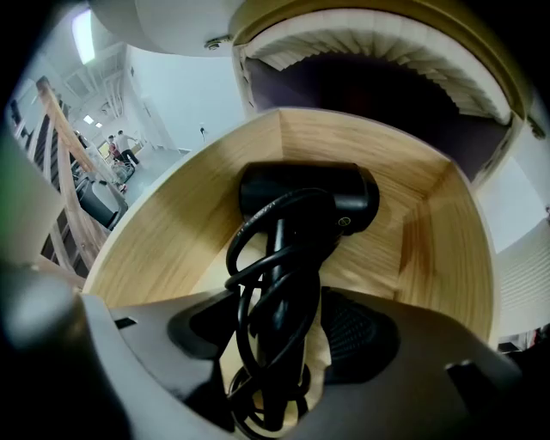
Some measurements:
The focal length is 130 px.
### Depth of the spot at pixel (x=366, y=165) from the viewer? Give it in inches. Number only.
4.9

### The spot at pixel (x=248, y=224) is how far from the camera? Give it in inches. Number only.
3.3

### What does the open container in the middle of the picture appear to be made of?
The container appears to be made of light-coloured wood.

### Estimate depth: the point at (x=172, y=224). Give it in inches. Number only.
3.2

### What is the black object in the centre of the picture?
A hair dryer with its cord

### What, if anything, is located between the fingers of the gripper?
The handle of a black hair dryer, with its cord looped around it, is between the gripper's fingers.

